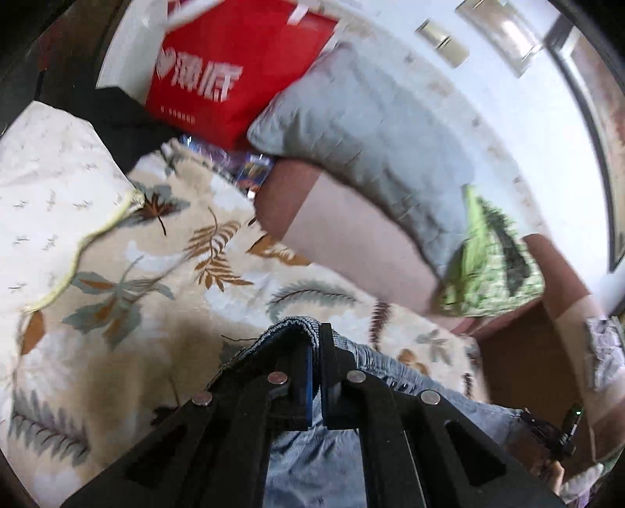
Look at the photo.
farther of pixel [136, 383] and the red bag located at [231, 74]: the red bag located at [231, 74]
farther of pixel [281, 410] and pixel [251, 103]: pixel [251, 103]
farther of pixel [158, 213] and pixel [341, 235]: pixel [341, 235]
farther of pixel [432, 351] and pixel [201, 238]: pixel [432, 351]
estimated 3D distance, pixel [341, 235] to pixel [432, 351]: 38.1 centimetres
